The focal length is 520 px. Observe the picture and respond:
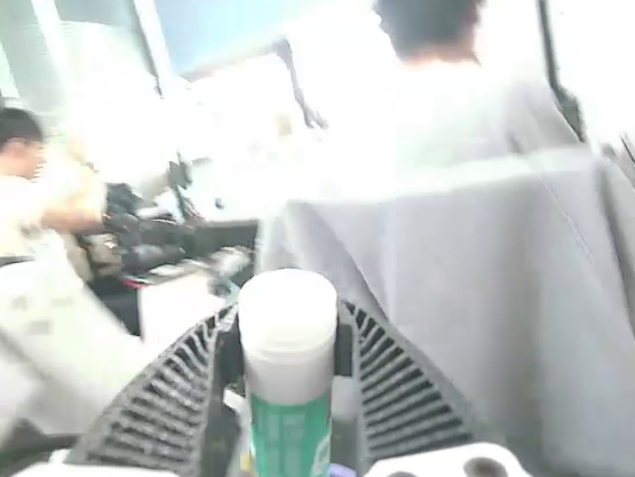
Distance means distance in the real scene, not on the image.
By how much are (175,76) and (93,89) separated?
1.429 feet

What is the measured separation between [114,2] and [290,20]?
1.10m

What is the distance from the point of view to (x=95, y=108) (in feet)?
9.09

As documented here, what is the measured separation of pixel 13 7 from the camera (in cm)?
261.1

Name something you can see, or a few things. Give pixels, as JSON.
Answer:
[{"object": "glue stick", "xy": [286, 419]}]

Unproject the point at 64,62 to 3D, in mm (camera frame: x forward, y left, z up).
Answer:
(2712, 1324, 924)

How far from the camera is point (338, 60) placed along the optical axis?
7.579 ft

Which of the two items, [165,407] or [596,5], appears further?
[596,5]

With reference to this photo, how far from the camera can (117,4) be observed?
2.83m

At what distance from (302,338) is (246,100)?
263.7 cm

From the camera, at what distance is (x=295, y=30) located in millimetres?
2397

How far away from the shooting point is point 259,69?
8.373 feet

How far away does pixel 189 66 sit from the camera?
9.113 ft

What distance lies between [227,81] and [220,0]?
394 millimetres

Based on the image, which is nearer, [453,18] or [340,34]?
[453,18]

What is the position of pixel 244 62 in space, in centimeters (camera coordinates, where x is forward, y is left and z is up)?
(258.6, 36.7, 88.3)

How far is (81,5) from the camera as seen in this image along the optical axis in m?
2.75

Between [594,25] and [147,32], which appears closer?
[594,25]
